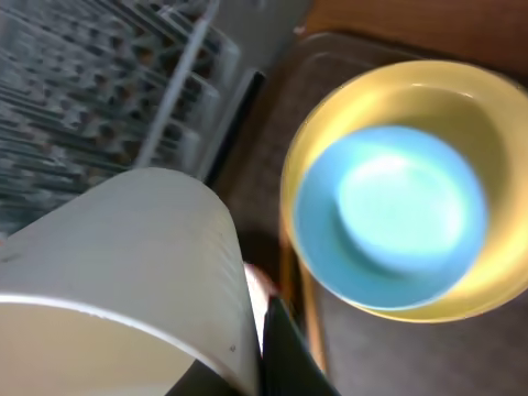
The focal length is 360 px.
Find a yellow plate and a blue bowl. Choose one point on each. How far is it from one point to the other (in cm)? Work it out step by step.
Yellow plate: pixel (446, 98), depth ~ 25.6 cm
Blue bowl: pixel (392, 212), depth ~ 27.1 cm
Gap across the image ~ 9.0 cm
Depth gap = 27.1 - 25.6 = 1.5 cm
Distance = sqrt(gap across the image**2 + depth gap**2) = sqrt(9.0**2 + 1.5**2) = 9.1 cm
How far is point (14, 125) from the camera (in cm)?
54.5
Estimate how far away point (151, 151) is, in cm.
28.1
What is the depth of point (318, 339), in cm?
29.2
